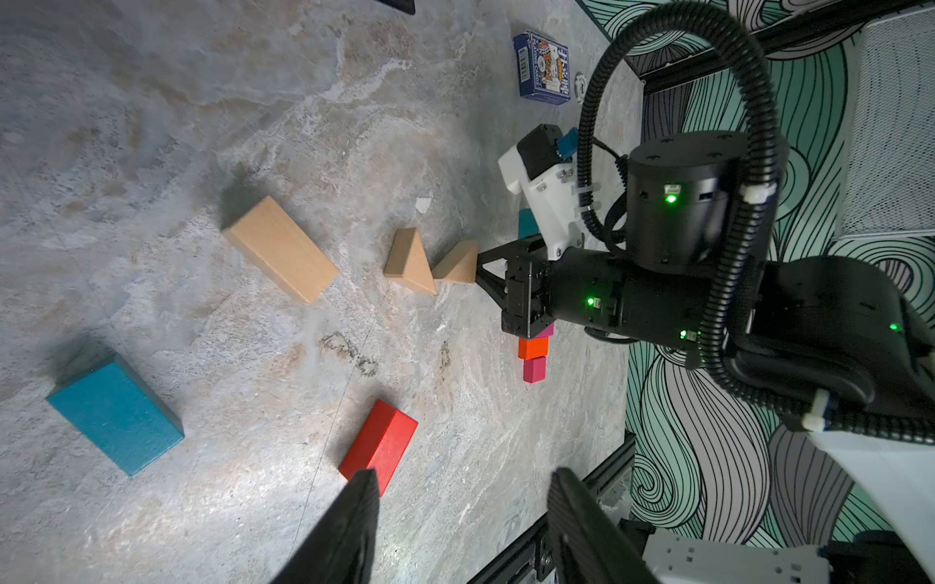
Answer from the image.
The left/right displacement of the wooden block @ [268, 236] relative to the tool tip is eleven centimetres to the left.
The side-to-side move that centers the gripper on the red block @ [387, 430] is six centimetres to the left.
Along where the gripper points, the separation between its tips and the small teal block @ [108, 402] is five centimetres.
The z-distance from the camera to the red block @ [387, 430] is twenty-six centimetres.
The distance from the camera to the wooden block @ [268, 236] is nineteen centimetres.
In the tool frame, the up-or-down offset from the tool line to the wooden block @ [268, 236] is three centimetres up.
